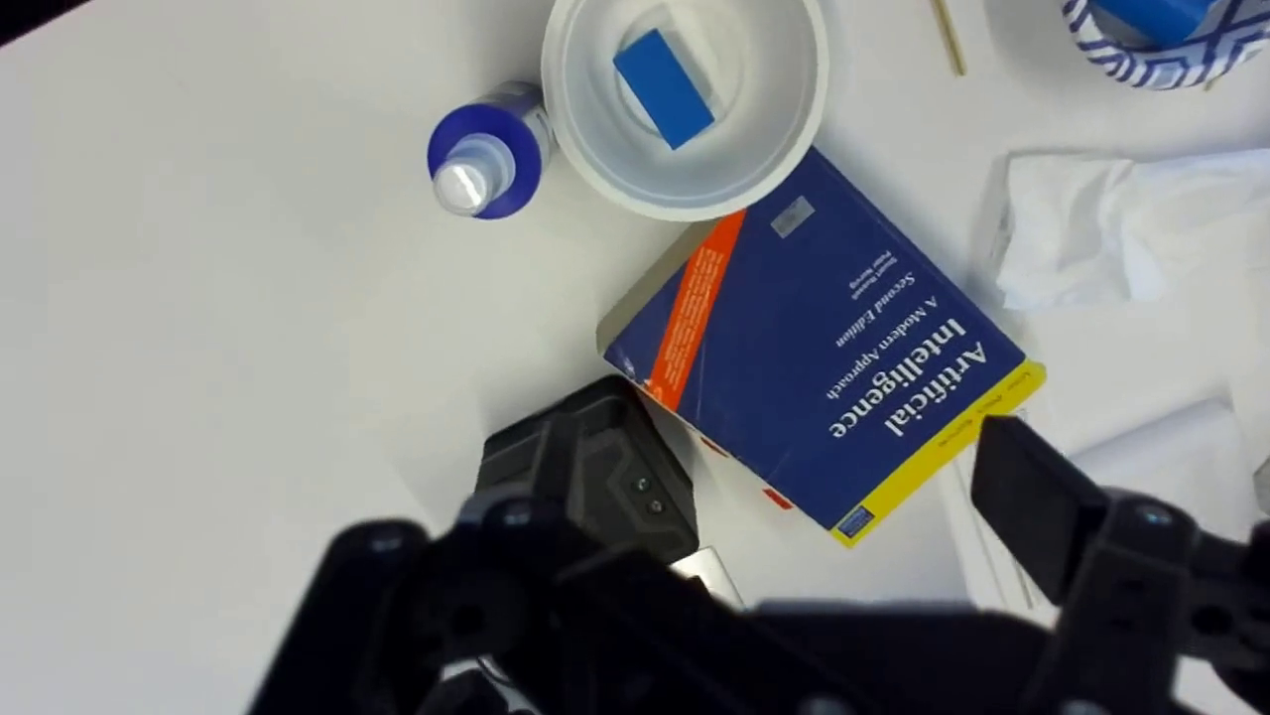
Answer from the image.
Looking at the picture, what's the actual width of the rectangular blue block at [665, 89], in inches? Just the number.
1.3

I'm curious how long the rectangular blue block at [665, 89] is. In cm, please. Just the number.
6.4

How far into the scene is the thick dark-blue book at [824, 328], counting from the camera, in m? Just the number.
0.482

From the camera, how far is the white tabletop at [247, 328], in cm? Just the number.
51.6

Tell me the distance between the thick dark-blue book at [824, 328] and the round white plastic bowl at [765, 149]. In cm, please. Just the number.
12.4

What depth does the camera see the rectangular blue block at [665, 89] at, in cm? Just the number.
42.8

